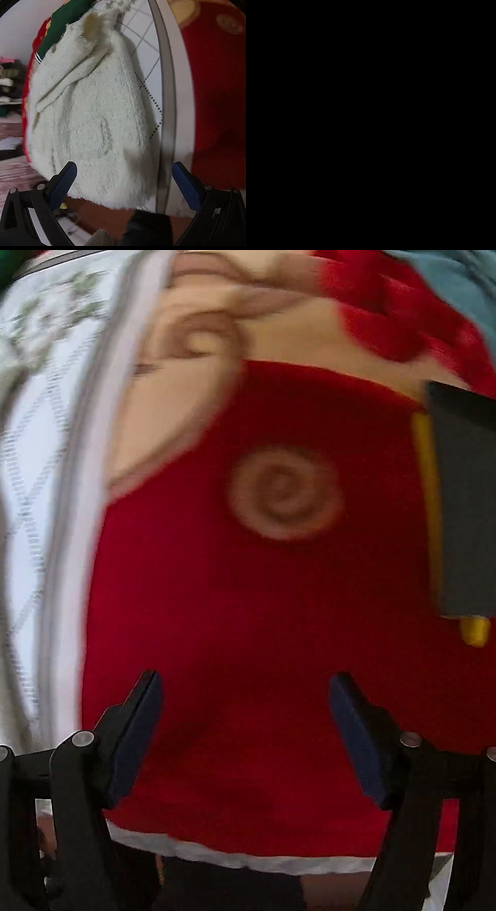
Roughly how far is the spot at pixel (180, 81) from the fluffy white garment located at (94, 117) in the actual scene?
15.7 centimetres.
At what distance from the camera does the spot at pixel (163, 95) appear?
14.8 centimetres.
Looking at this photo, is the spot at pixel (109, 227) or the fluffy white garment located at (94, 117) farther from where the picture was taken?
The spot at pixel (109, 227).
